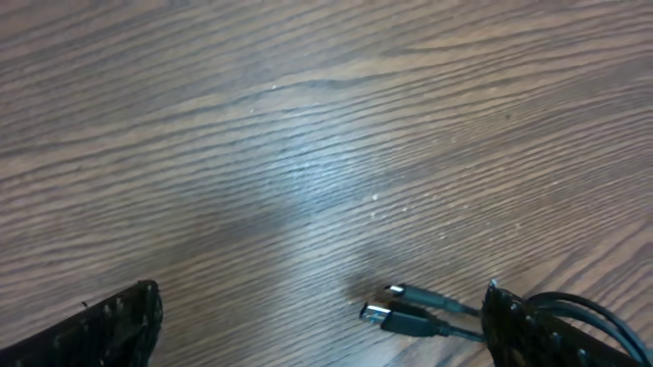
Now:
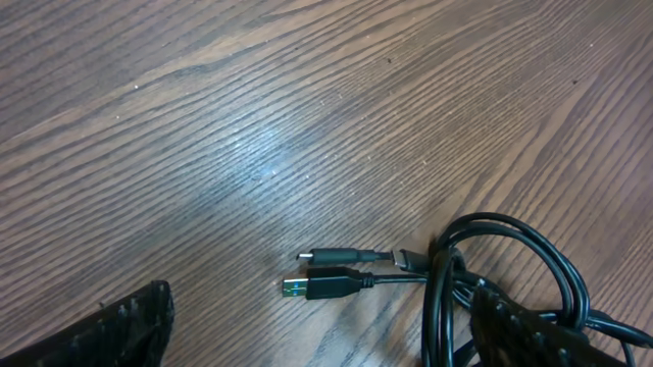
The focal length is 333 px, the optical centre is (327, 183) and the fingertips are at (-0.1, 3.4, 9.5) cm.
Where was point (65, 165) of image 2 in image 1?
[198, 143]
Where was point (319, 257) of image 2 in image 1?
[409, 294]
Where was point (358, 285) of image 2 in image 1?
[435, 331]
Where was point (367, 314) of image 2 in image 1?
[427, 359]
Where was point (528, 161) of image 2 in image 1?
[625, 253]
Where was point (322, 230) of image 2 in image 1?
[405, 265]
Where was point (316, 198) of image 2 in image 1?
[407, 232]
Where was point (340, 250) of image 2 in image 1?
[428, 292]
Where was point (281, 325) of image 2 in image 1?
[346, 345]
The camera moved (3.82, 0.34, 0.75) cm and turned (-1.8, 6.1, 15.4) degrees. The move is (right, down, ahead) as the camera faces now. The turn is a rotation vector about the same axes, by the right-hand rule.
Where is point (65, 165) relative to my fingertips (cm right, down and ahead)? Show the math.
Same point in image 1: (198, 143)
Lens distortion: small
Corrected for the turn = (198, 143) rotated by (1.8, -6.1, -15.4) degrees = (147, 173)
Disparity in x = 147 - 65 = 82 px
Pixels from centre = 147 - 327 = -180 px
Depth = (focal length · move right - pixels from centre · move ahead) / disparity = (333 · 3.82 - (-180) · 0.75) / 82 = (1272.06 - (-135)) / 82 = 1407.06 / 82 = 17.2 cm
Right of the camera ≈ -13.7 cm
Down from the camera ≈ -1.0 cm
Offset = (right, down, depth) - fingertips = (-13.7, -1.0, 17.2) - (-0.1, 3.4, 9.5) = (-13.6, -4.4, 7.7) cm
Would the fingertips close on that exact spot? no
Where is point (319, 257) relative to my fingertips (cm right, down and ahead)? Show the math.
Same point in image 1: (409, 294)
Lens distortion: small
Corrected for the turn = (409, 294) rotated by (1.8, -6.1, -15.4) degrees = (396, 260)
Disparity in x = 396 - 319 = 77 px
Pixels from centre = 396 - 327 = 69 px
Depth = (focal length · move right - pixels from centre · move ahead) / disparity = (333 · 3.82 - 69 · 0.75) / 77 = (1272.06 - 51.75) / 77 = 1220.31 / 77 = 15.8 cm
Right of the camera = (x - centre x) · depth / focal length = (319 - 327) · 15.8 / 333 = -0.4 cm
Down from the camera = (y - centre y) · depth / focal length = (257 - 183) · 15.8 / 333 = 3.5 cm
Offset = (right, down, depth) - fingertips = (-0.4, 3.5, 15.8) - (-0.1, 3.4, 9.5) = (-0.3, 0.1, 6.3) cm
Would the fingertips close on that exact spot? no
